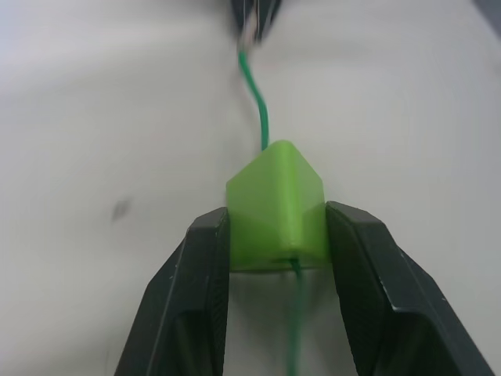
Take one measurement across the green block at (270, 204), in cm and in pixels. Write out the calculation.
True size ≈ 3.0 cm
Edges: (228, 208), (324, 201)
Size in the image = sqrt((324 - 228)^2 + (208 - 201)^2) = 96 px
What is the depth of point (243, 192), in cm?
9.3
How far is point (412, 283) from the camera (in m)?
0.061
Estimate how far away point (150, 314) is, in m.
0.059
